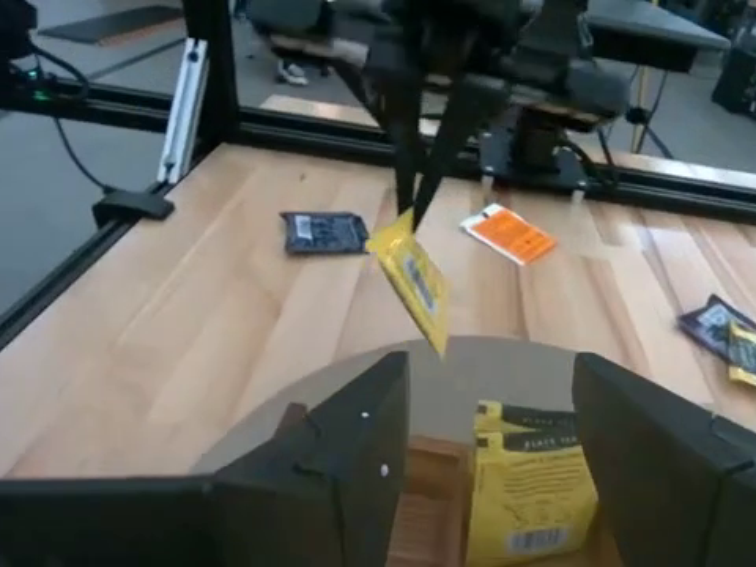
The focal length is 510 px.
lateral delta fingertips to the yellow sachet at pixel (416,281) Answer: 1.0 inches to the left
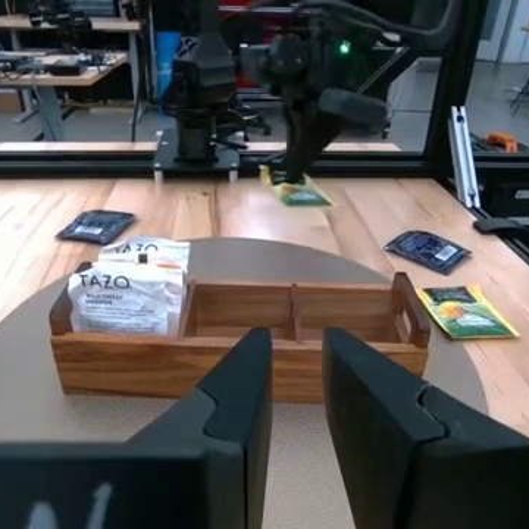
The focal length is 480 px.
lateral delta fingertips to the wooden tray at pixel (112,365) Answer: 4.1 inches to the left
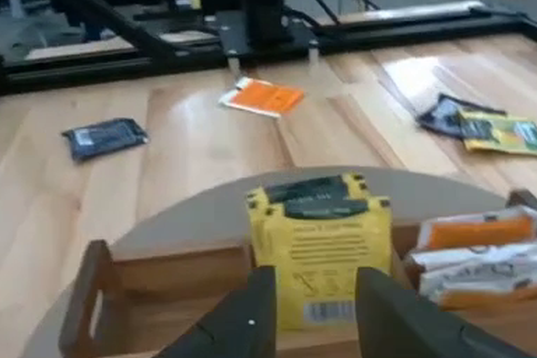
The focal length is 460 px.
lateral delta fingertips to the yellow sachet at pixel (326,235) Answer: 0.6 inches to the right
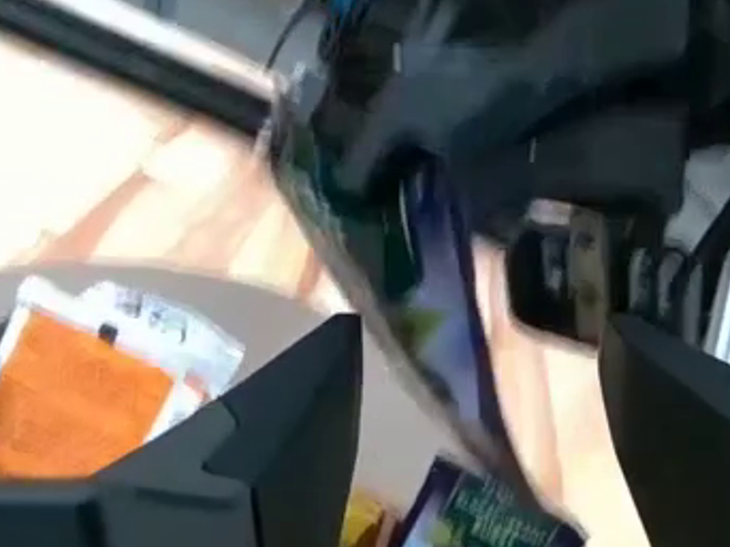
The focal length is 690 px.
lateral delta fingertips to the orange sachet Answer: 4.9 inches to the left
